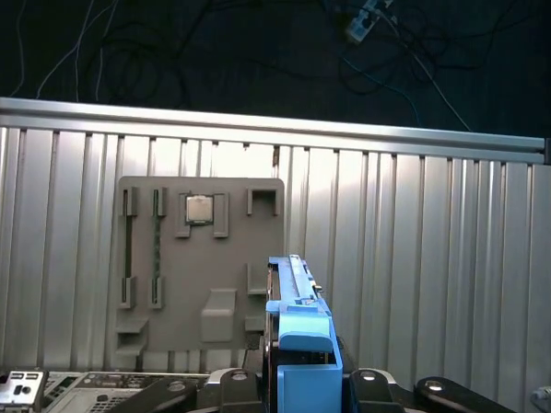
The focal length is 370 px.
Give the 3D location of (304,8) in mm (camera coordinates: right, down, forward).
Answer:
(107, -726, 1331)

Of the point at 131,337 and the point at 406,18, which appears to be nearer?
the point at 131,337

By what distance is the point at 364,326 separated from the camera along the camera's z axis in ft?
1.57

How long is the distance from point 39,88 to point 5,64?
138 mm

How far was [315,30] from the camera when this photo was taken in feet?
4.38

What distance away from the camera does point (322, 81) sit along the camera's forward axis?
133.8 centimetres

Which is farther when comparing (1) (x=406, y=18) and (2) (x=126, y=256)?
(1) (x=406, y=18)

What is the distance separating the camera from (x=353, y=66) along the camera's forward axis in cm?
134.5

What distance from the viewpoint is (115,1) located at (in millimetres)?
1297

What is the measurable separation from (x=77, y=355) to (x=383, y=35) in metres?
1.38

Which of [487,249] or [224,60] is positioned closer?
[487,249]

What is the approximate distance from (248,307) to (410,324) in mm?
219

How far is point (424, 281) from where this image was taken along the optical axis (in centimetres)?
48.9

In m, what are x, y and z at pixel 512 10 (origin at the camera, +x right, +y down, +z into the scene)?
(0.912, -0.754, 1.385)

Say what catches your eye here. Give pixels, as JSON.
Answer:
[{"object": "disk", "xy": [290, 282]}]

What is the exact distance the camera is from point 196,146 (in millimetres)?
471

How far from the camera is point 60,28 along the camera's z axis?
1286mm

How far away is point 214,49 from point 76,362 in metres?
1.15
